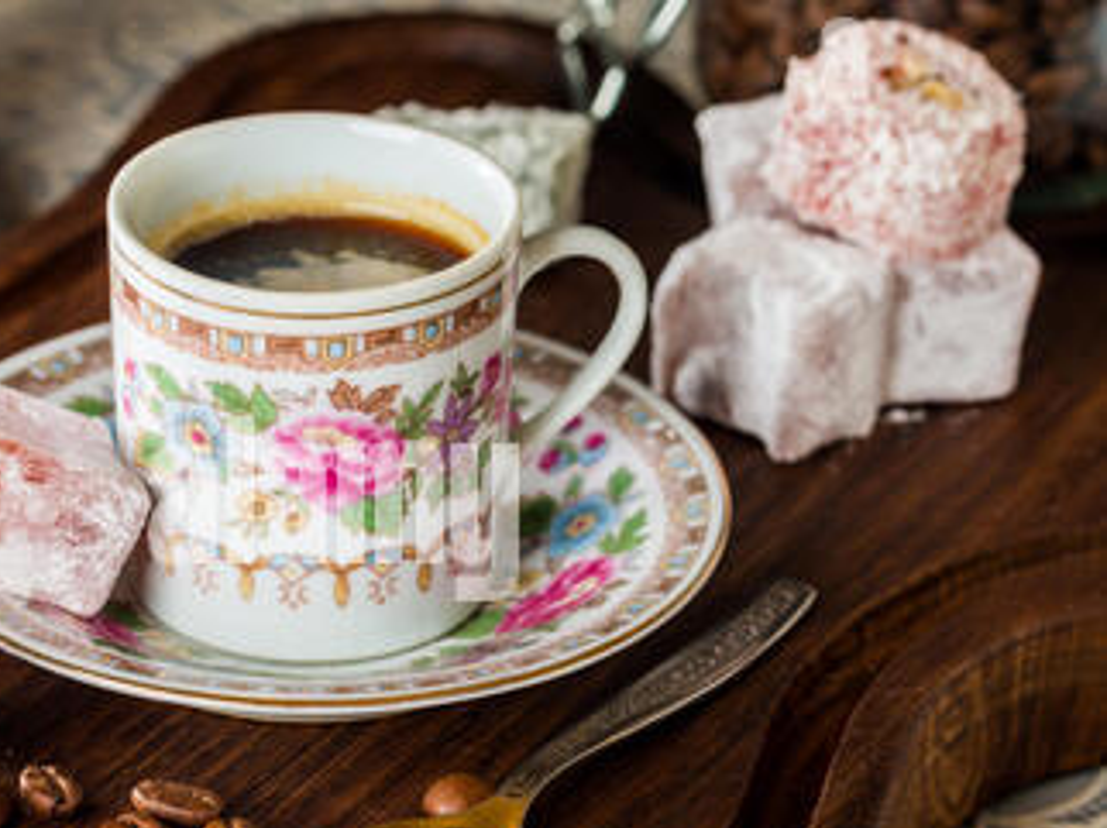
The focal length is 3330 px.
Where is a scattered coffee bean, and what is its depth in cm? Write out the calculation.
Position in the image: (177, 802)
Edges: (132, 795), (221, 809)
Span in the image = √((221 - 132)² + (809 - 795)²) = 90 px
True span ≈ 1.2 cm
Distance = focal length × true span / span in the image = 3330 × 1.2 / 90 = 44.4 cm
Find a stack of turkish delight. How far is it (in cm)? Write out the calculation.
Position in the image: (850, 245)
Edges: (747, 431), (964, 46)
Span in the image = √((964 - 747)² + (431 - 46)²) = 442 px
True span ≈ 6.9 cm
Distance = focal length × true span / span in the image = 3330 × 6.9 / 442 = 52.0 cm
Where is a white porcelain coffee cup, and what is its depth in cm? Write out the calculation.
Position in the image: (328, 383)
Edges: (287, 657), (362, 121)
Span in the image = √((362 - 287)² + (657 - 121)²) = 541 px
True span ≈ 7.5 cm
Distance = focal length × true span / span in the image = 3330 × 7.5 / 541 = 46.2 cm
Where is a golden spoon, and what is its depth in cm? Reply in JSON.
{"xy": [558, 757], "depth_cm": 45.0}
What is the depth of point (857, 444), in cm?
52.6
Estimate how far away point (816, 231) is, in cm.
52.9
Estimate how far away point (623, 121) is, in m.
0.62
